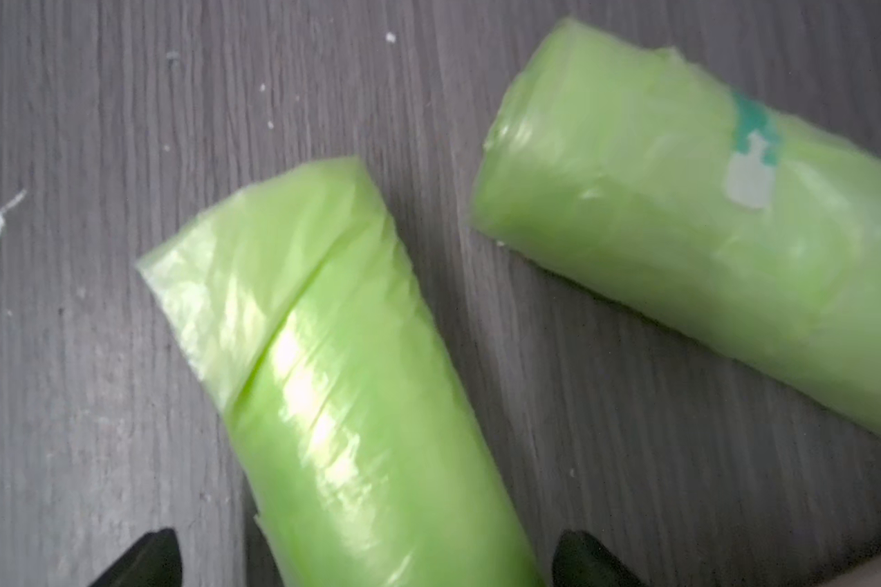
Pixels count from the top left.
how far is the green roll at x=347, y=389 off the gripper centerline, left or right, in centimeters?
Left by 0.6 centimetres.

How much distance separates the camera from the green roll, in centimeters?
Approx. 8.4 centimetres.

